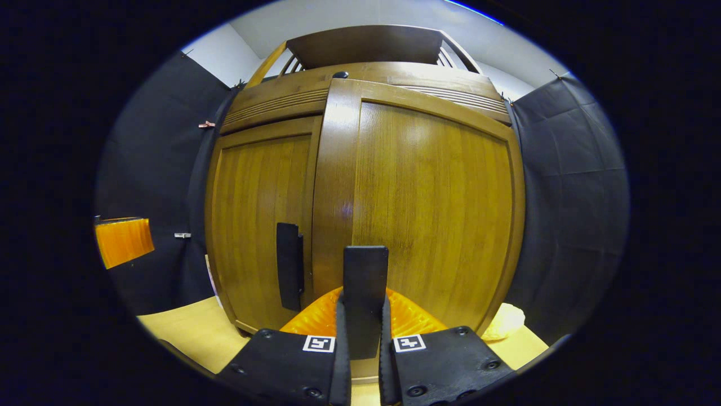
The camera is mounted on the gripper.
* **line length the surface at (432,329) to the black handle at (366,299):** 2.0 inches.
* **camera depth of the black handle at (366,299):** 4.3 inches.
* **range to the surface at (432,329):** 2.8 inches.
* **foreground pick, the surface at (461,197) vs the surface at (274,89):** The surface at (461,197).
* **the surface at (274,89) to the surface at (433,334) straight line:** 17.7 inches.
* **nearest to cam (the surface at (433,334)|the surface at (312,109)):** The surface at (433,334).
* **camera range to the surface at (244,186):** 10.0 inches.
